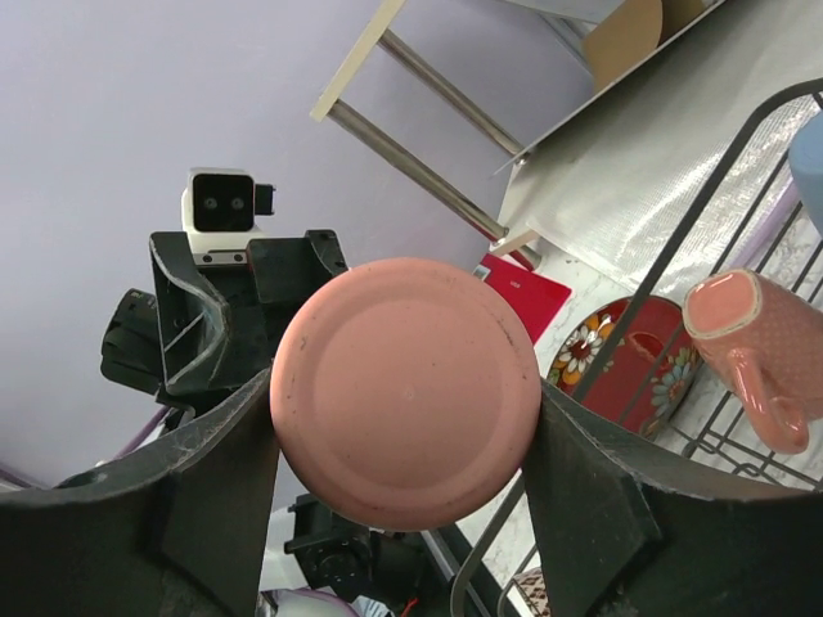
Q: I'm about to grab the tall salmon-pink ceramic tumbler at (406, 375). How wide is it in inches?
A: About 2.3 in.
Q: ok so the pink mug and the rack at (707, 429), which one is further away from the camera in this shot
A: The rack.
